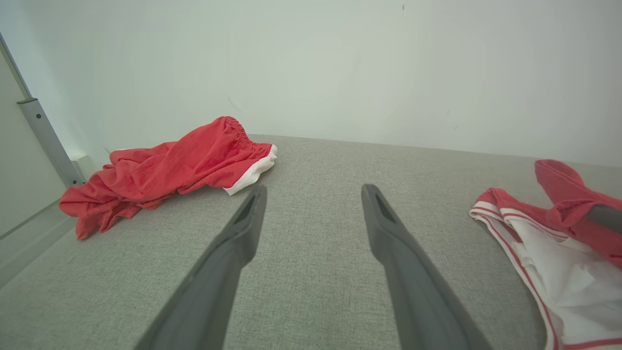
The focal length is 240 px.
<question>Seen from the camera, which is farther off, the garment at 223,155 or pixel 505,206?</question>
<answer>the garment at 223,155</answer>
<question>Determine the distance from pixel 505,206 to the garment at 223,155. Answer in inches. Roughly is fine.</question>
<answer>around 13 inches</answer>
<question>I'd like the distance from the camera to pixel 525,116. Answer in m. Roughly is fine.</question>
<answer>around 0.54 meters</answer>
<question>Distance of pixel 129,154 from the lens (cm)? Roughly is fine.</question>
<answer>around 29 centimeters</answer>
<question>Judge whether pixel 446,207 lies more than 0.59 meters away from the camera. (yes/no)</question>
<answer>no</answer>
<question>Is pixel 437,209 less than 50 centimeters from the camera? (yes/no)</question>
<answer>yes</answer>
